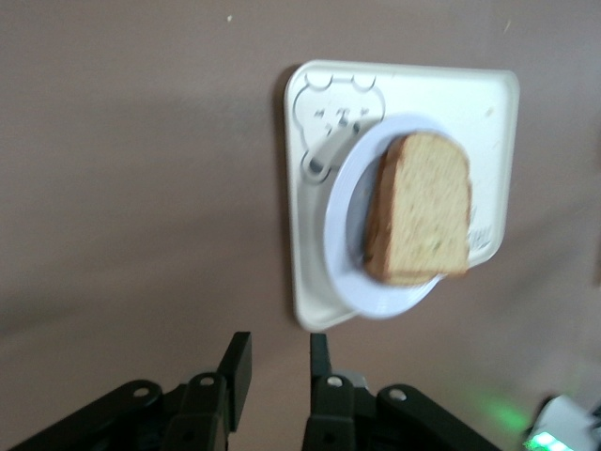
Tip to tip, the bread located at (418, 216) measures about 0.151 m.
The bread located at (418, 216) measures 0.106 m across.
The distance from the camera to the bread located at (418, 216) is 0.354 m.
